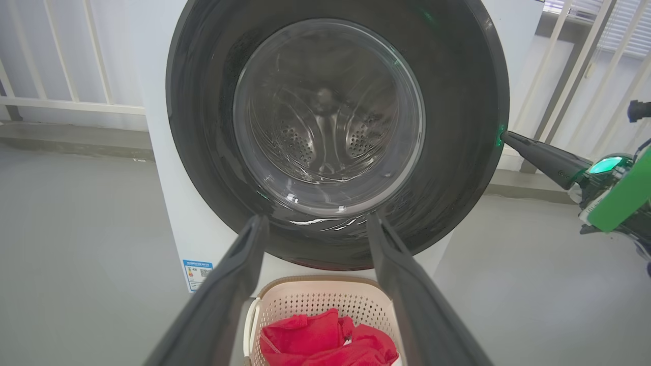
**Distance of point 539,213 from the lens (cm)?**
It's 123.9 cm away.

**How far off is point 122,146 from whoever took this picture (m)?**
It's roughly 1.233 m from the lens.

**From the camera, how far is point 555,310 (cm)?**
Somewhere near 71.6 cm.

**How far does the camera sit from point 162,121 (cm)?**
Somewhere near 41.4 cm.

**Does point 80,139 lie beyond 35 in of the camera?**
yep

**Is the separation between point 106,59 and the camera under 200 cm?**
yep

